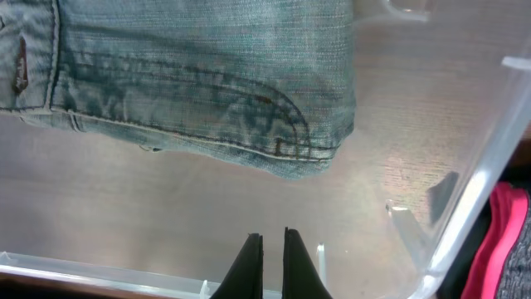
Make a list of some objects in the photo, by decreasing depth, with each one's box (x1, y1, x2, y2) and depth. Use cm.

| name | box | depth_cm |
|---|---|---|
| pink and black fabric | [461, 183, 531, 299] | 20.3 |
| clear plastic bin | [0, 0, 531, 299] | 17.7 |

